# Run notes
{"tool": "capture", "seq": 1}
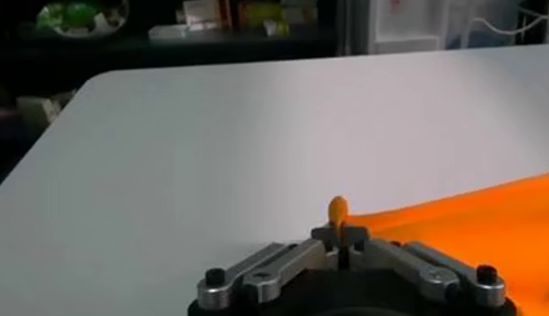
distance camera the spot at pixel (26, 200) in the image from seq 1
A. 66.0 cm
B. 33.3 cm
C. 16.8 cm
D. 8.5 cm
B. 33.3 cm
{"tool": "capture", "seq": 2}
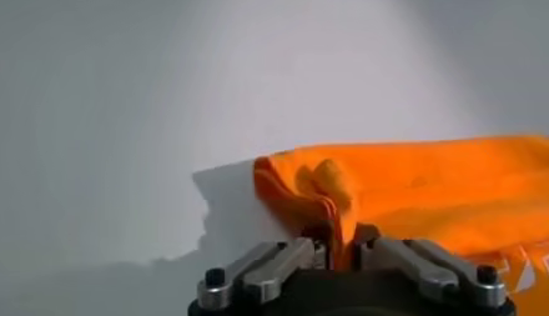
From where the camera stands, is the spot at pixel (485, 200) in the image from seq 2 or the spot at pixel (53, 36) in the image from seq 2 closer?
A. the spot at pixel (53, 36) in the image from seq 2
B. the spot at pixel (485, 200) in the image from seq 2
B. the spot at pixel (485, 200) in the image from seq 2
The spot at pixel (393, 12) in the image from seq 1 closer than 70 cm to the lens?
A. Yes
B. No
B. No
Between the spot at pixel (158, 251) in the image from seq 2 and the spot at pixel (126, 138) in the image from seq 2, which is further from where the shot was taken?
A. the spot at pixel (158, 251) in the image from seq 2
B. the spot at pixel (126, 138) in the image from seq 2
B. the spot at pixel (126, 138) in the image from seq 2
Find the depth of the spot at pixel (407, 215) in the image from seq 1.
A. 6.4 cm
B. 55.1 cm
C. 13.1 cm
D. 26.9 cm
D. 26.9 cm
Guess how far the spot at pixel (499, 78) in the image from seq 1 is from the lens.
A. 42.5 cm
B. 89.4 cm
A. 42.5 cm
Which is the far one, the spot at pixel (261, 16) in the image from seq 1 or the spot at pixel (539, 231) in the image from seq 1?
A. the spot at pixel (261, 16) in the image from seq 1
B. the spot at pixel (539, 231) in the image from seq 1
A. the spot at pixel (261, 16) in the image from seq 1
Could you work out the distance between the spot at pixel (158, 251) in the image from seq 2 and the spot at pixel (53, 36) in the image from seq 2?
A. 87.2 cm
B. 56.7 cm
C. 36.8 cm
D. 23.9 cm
D. 23.9 cm
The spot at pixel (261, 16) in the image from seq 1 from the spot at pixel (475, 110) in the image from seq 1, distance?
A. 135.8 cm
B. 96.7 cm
A. 135.8 cm
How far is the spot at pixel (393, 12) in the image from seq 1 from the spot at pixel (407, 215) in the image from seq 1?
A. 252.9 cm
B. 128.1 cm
B. 128.1 cm
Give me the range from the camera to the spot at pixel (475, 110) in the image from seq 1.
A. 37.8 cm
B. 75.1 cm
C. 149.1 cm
A. 37.8 cm
